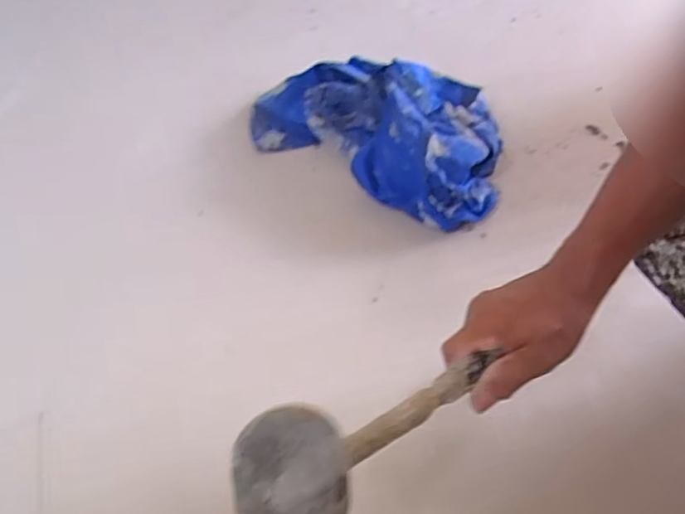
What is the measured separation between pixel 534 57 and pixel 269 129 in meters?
0.464

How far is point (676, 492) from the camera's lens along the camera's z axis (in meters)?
0.862

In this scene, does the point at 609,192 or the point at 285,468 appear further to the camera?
the point at 609,192

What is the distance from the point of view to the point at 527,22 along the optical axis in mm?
920

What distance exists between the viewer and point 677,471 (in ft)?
2.855

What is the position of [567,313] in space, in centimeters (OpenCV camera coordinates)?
(15.3, 3.9, 38.0)

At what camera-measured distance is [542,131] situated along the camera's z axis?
73.8cm

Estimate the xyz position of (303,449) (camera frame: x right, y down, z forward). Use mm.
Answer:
(-18, 91, 263)

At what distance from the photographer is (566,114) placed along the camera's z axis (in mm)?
762

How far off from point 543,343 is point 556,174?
367 millimetres

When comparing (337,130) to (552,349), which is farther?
(337,130)

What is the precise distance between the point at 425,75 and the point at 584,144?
22.3 centimetres

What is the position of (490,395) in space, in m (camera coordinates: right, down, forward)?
(0.099, 0.093, 0.373)

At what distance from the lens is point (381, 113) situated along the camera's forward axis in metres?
0.693

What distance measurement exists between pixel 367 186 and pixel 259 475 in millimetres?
433

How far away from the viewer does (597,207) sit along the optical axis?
1.312 feet

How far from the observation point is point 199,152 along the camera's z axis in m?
0.726

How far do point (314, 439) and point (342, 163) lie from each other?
49.3 cm

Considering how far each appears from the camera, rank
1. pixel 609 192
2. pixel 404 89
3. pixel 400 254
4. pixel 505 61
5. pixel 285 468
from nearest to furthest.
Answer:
pixel 285 468 < pixel 609 192 < pixel 400 254 < pixel 404 89 < pixel 505 61

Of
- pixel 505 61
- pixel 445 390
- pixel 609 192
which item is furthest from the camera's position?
pixel 505 61

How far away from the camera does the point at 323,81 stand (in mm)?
727

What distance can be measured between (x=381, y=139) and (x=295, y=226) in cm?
15.5

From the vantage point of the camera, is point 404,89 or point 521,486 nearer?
point 404,89
